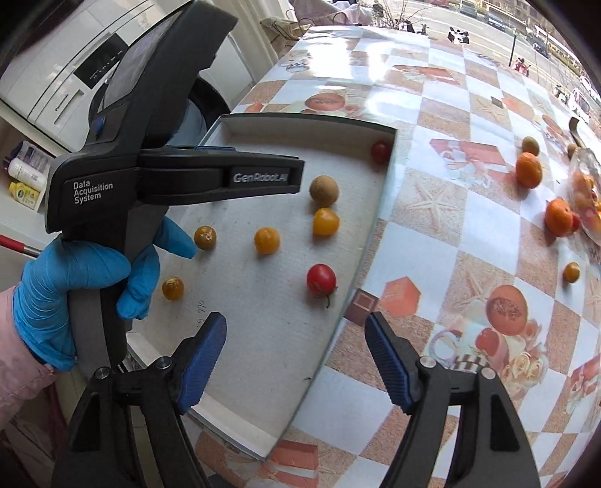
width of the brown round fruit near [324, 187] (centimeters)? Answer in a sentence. Width-wise, the brown round fruit near [324, 187] comes in at 2.5 centimeters.
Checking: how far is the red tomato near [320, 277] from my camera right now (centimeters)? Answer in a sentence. The red tomato near [320, 277] has a depth from the camera of 16.1 centimeters.
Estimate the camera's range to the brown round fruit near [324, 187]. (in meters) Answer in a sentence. From the lens, the brown round fruit near [324, 187] is about 0.177 meters away.
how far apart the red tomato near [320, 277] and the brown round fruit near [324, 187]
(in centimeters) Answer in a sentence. The segment joining the red tomato near [320, 277] and the brown round fruit near [324, 187] has a length of 7.2 centimeters.
